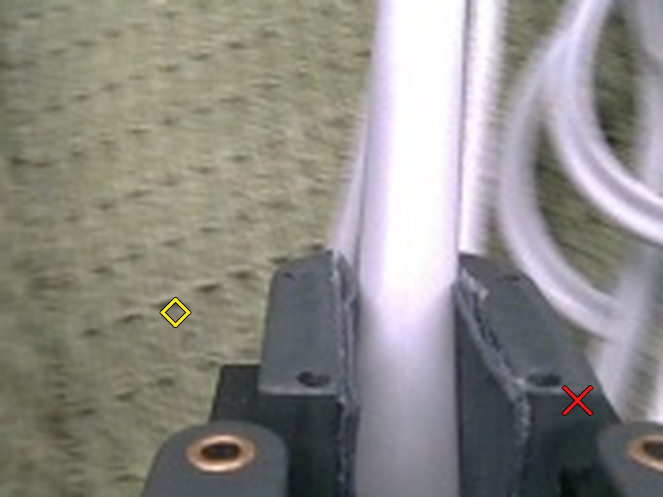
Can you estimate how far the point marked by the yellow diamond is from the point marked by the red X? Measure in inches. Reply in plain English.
approx 7.6 inches
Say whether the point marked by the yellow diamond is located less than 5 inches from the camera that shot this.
No
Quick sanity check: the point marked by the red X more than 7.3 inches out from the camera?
No
